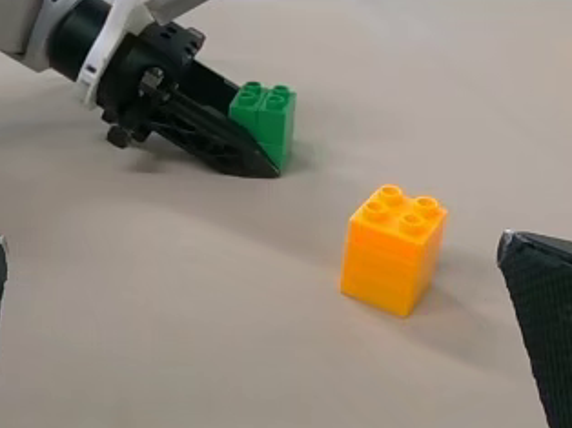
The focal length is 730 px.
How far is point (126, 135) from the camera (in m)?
0.386
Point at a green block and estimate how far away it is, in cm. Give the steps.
Pixel: (265, 112)
Edges: (244, 86), (292, 136)
Size in the image = sqrt((292 - 244)**2 + (136 - 86)**2) = 69 px
Physical size ~ 3.7 cm
Distance = focal length * physical size / size in the image = 730 * 3.7 / 69 = 39.1 cm
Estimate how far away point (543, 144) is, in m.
0.436
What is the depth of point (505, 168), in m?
0.406
